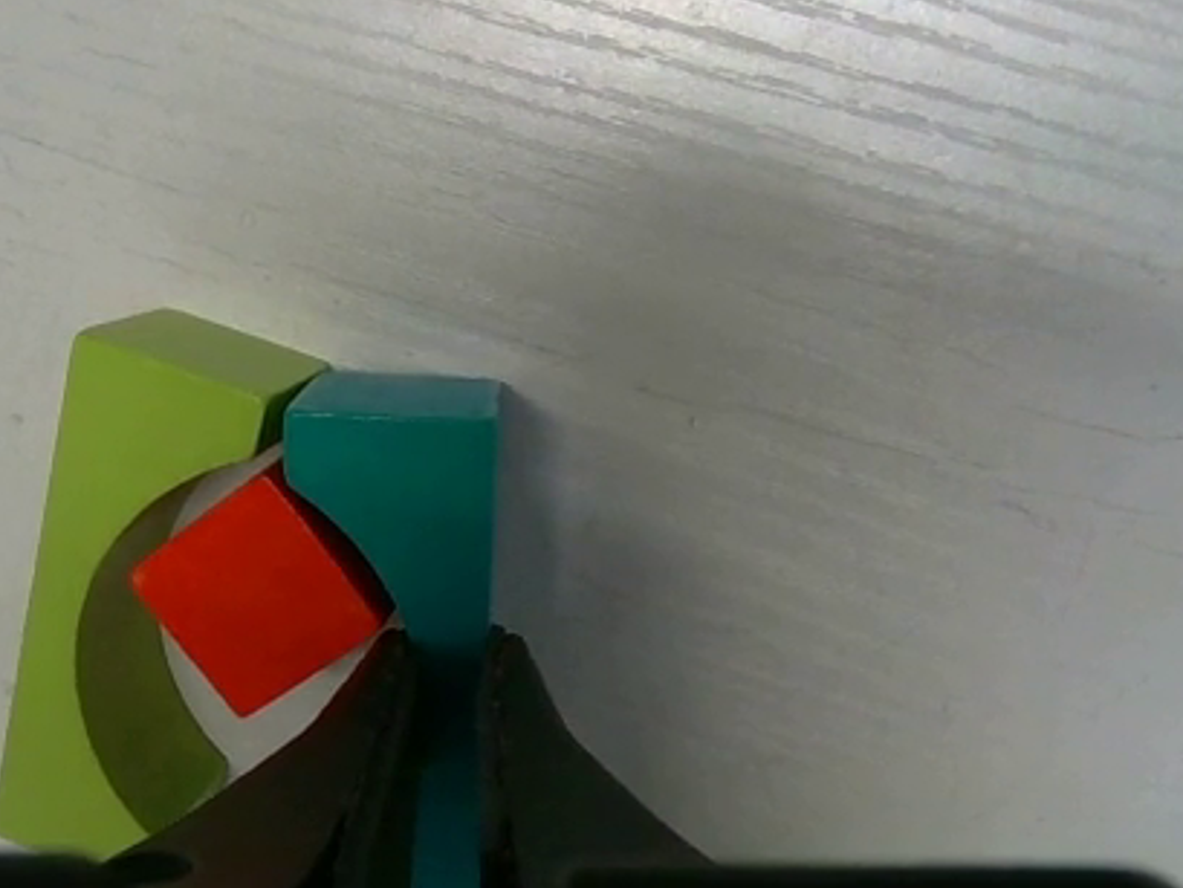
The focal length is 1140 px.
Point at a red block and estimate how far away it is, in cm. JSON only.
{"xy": [255, 591], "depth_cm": 14.1}
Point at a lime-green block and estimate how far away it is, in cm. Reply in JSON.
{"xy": [177, 397], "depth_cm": 13.5}
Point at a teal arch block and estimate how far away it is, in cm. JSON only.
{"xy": [391, 455], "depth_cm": 13.4}
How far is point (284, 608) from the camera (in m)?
0.141
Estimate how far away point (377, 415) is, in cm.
13.3
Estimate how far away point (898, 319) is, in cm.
14.2
